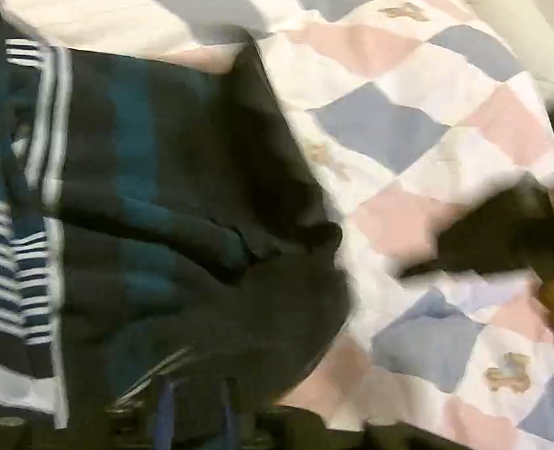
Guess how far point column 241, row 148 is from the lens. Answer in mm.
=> approx. 392 mm
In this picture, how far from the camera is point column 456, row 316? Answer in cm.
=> approx. 53.3 cm
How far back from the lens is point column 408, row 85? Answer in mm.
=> approx. 644 mm
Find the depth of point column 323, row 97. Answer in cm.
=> approx. 53.9 cm
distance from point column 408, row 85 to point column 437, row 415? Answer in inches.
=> approx. 17.0 in
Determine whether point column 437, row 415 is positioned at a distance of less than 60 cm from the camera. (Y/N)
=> Y
